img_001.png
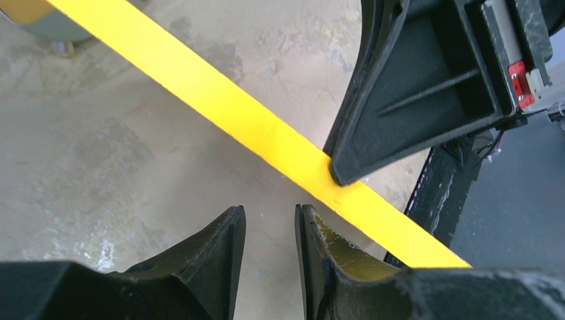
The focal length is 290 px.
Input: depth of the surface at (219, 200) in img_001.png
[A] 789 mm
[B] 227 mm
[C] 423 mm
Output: [C] 423 mm
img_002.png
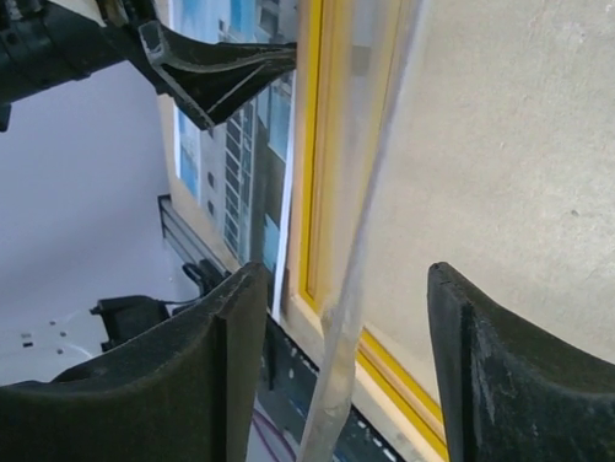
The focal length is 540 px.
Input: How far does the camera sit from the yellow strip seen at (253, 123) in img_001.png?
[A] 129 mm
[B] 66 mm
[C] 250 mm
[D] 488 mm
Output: [A] 129 mm
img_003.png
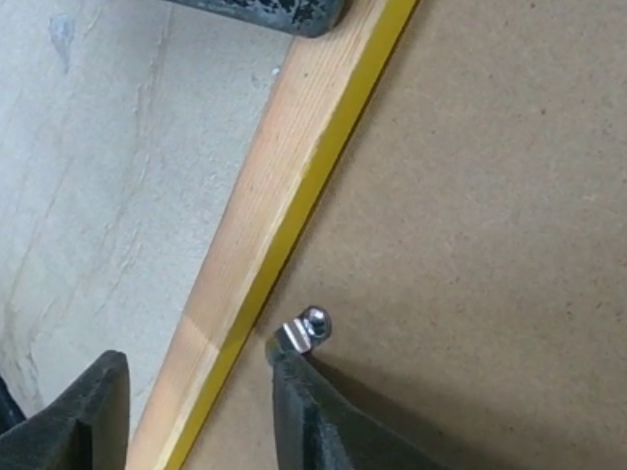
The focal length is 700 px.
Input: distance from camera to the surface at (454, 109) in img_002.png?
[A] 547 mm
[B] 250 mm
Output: [B] 250 mm
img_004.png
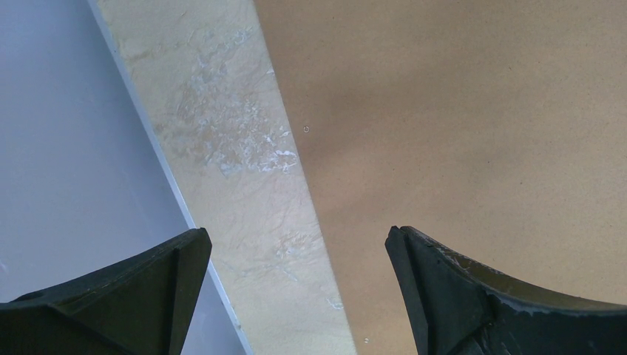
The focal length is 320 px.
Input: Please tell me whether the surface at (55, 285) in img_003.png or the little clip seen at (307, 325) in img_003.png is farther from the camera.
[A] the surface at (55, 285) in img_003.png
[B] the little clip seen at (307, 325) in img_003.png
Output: [A] the surface at (55, 285) in img_003.png
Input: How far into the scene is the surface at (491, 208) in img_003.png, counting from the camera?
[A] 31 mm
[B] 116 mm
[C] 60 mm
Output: [B] 116 mm
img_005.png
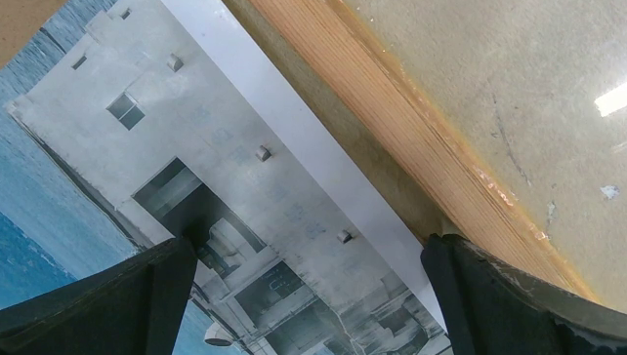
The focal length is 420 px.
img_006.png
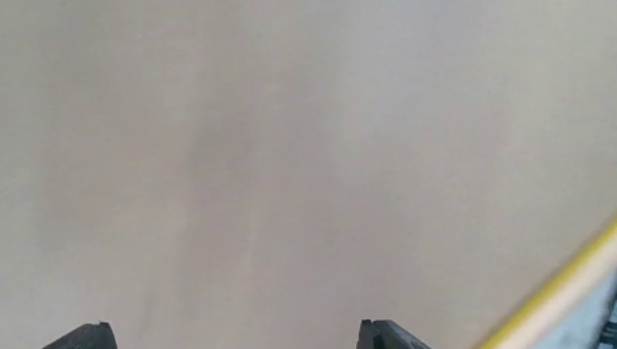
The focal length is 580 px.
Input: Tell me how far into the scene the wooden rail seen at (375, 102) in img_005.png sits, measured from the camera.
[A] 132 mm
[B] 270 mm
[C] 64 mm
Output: [A] 132 mm
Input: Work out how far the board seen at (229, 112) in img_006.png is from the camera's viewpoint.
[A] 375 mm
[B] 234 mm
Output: [B] 234 mm
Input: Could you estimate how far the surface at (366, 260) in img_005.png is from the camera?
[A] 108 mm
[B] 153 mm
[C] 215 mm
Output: [B] 153 mm
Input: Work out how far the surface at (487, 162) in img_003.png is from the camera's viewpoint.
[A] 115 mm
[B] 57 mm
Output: [A] 115 mm
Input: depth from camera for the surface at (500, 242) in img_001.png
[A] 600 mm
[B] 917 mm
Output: [A] 600 mm
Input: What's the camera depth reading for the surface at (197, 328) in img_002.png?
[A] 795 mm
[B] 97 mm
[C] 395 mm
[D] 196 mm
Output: [B] 97 mm
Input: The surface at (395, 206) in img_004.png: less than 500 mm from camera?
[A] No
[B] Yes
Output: [B] Yes
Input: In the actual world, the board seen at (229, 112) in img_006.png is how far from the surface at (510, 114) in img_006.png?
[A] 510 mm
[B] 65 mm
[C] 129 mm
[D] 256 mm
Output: [C] 129 mm
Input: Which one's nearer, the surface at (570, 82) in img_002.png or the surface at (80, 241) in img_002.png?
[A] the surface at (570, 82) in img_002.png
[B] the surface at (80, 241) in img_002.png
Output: [A] the surface at (570, 82) in img_002.png
